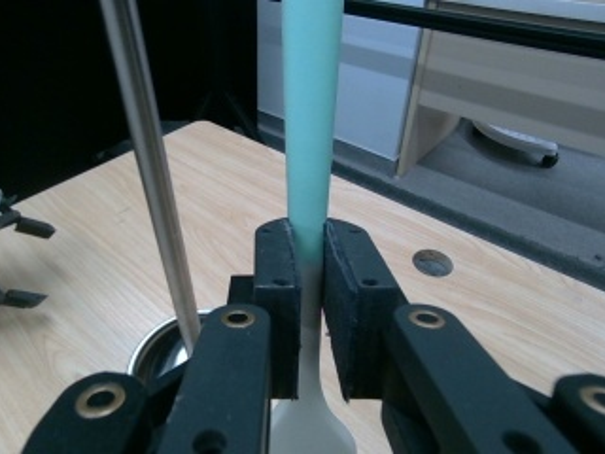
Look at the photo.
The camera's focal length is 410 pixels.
From the camera's viewpoint, the closer of the spot at 598,349 and the spot at 116,123 is the spot at 598,349.
The real-world distance between the spot at 116,123 and the spot at 598,349 is approximately 1.54 metres.
Out of the spot at 127,294 and the spot at 210,61, the one further from the camera is the spot at 210,61.
The Euclidean distance from the spot at 526,192 to the spot at 186,313 measures 1.71 metres.
